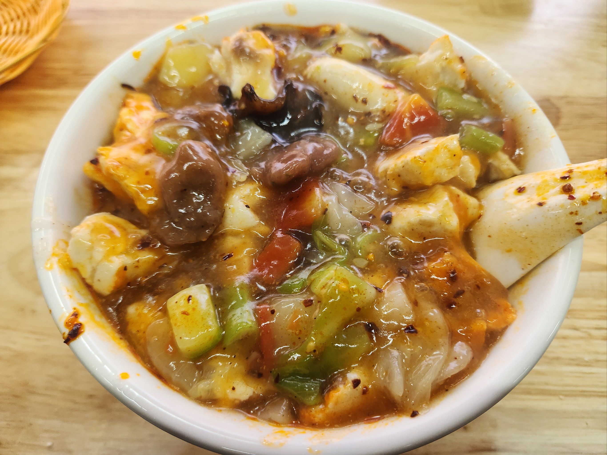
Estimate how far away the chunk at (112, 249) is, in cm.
14.2
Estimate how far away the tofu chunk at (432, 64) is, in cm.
18.2
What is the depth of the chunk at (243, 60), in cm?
18.3
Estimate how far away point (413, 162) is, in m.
0.154
